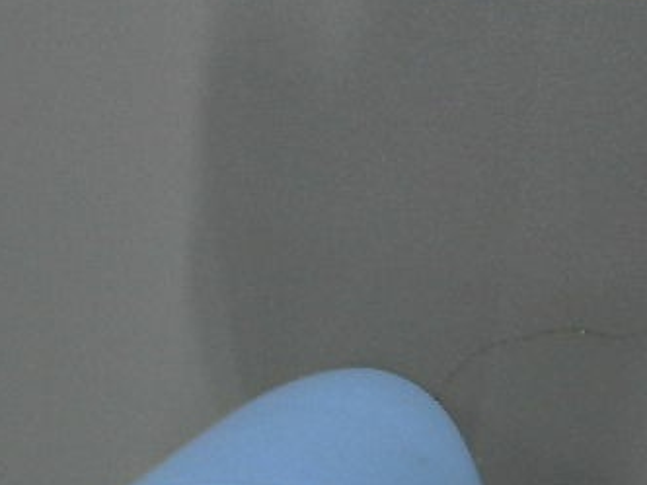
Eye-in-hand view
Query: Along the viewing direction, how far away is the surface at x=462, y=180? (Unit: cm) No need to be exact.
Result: About 23 centimetres
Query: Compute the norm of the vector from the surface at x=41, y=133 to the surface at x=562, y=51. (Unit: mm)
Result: About 141 millimetres
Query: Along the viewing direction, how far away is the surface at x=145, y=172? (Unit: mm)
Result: About 246 millimetres
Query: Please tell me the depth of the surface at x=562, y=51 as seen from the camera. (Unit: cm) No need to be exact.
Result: About 22 centimetres
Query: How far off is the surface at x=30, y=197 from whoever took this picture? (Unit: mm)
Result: About 254 millimetres
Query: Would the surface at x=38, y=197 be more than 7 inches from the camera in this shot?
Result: Yes
